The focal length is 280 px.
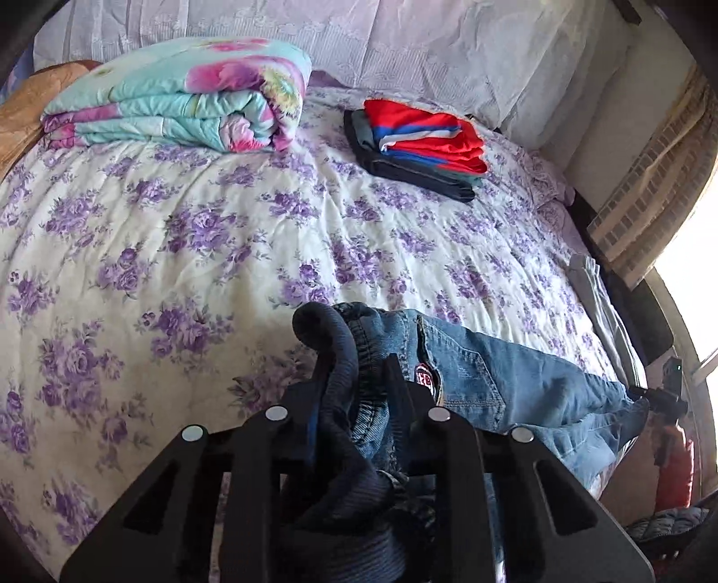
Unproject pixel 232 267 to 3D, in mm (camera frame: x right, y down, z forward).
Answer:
(-94, -21, 195)

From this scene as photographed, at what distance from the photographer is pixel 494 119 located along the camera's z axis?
2.068 feet

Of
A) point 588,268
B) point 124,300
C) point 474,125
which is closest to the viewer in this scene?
point 124,300

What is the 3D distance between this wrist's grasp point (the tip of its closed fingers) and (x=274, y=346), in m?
0.07

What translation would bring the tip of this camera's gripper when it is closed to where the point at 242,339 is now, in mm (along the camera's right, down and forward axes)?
(-73, -6, 36)

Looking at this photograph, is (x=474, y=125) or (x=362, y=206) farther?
(x=474, y=125)

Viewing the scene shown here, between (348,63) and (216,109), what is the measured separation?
480mm

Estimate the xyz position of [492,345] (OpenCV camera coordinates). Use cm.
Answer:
(12.7, 4.7, 23.3)

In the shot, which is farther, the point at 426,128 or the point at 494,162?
the point at 494,162

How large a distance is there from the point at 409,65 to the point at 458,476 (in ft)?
2.62

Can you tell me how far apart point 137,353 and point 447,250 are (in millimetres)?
352

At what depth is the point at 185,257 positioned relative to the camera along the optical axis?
0.603ft

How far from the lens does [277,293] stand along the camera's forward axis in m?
0.20

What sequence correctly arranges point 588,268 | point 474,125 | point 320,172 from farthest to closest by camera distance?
point 474,125 > point 588,268 > point 320,172

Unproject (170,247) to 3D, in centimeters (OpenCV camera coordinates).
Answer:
(-14.9, -3.8, 18.3)

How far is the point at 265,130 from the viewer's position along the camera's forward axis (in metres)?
0.29

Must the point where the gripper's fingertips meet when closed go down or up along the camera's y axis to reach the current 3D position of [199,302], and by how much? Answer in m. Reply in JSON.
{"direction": "up", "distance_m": 0.030}

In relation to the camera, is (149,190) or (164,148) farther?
(164,148)

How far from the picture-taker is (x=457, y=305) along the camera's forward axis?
0.29m

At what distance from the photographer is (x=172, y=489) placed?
0.05m

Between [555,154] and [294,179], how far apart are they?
3.403ft

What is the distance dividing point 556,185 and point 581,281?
442 mm

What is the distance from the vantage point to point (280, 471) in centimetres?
6.1

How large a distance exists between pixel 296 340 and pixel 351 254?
0.12m

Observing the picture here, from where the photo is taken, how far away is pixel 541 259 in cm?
50.0

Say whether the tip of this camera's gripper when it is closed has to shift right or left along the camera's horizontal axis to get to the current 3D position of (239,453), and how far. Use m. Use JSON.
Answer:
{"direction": "left", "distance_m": 0.030}

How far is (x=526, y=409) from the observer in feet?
0.69
